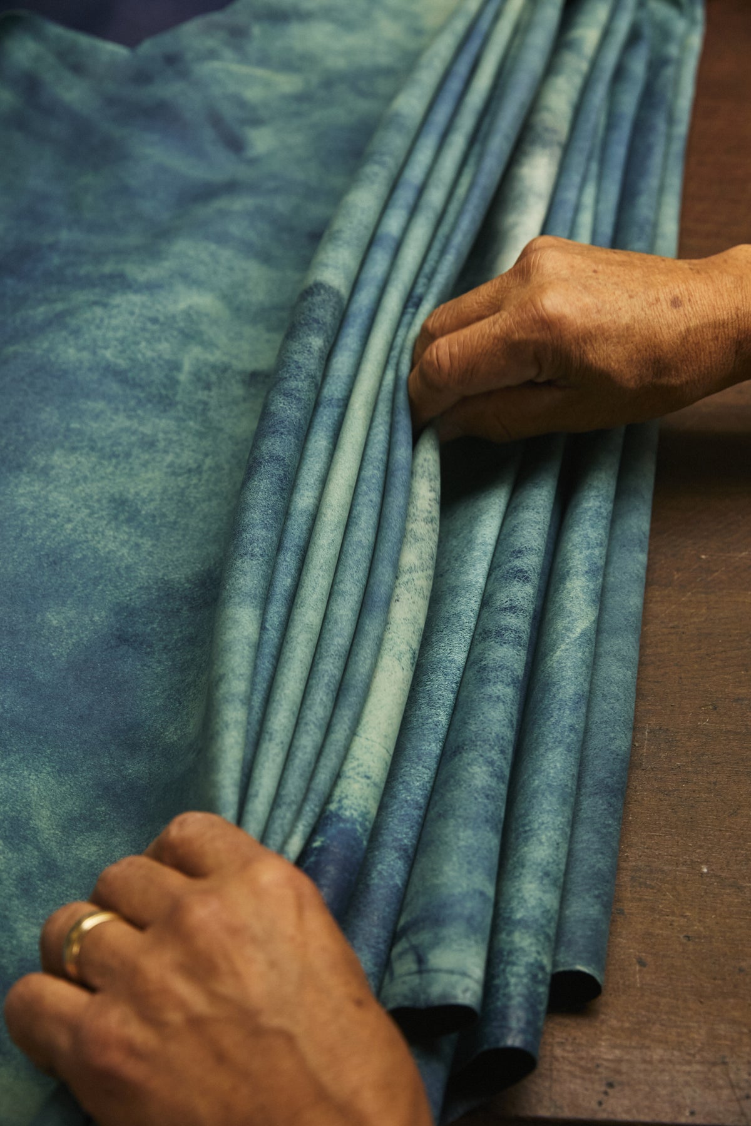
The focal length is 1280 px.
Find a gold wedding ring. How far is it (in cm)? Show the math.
Position in the image: (78, 939)
Edge pixels: (66, 973), (98, 911)
Span in the image = sqrt((98 - 66)^2 + (973 - 911)^2) = 70 px
Real span: about 2.0 cm
Depth = focal length * real span / span in the image = 1280 * 2.0 / 70 = 36.6 cm
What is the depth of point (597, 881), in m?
0.406
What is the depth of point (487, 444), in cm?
52.0
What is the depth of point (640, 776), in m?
0.449
